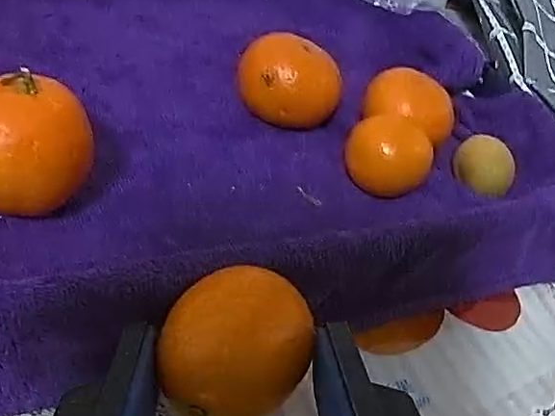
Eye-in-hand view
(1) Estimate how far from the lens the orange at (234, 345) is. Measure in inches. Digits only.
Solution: 4.2
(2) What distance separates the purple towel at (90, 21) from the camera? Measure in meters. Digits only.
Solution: 0.263
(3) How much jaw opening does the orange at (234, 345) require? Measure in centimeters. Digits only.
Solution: 3.4
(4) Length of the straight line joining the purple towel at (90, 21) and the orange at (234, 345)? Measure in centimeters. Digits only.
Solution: 20.0
